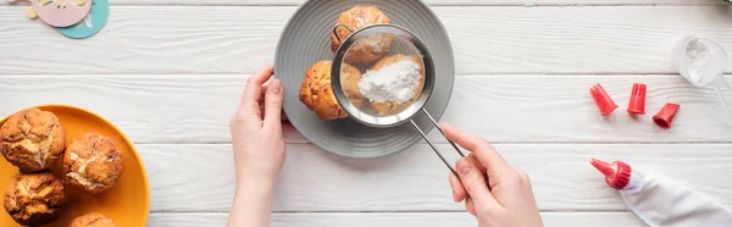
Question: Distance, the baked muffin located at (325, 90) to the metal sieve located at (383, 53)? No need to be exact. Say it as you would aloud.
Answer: Eight centimetres.

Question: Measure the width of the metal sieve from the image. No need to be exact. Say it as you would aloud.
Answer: Twelve centimetres.

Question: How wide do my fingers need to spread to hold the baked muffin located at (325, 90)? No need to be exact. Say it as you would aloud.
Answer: Seven centimetres.

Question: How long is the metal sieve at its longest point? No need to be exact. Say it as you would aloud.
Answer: Twenty-two centimetres.

